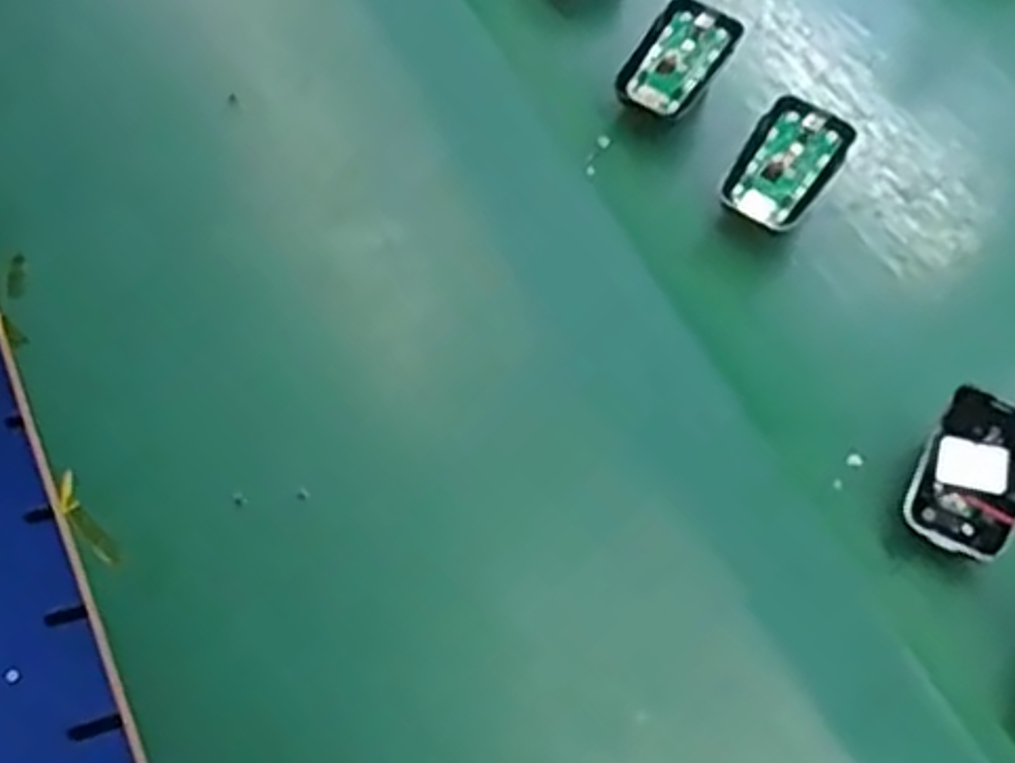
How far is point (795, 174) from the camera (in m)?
0.59
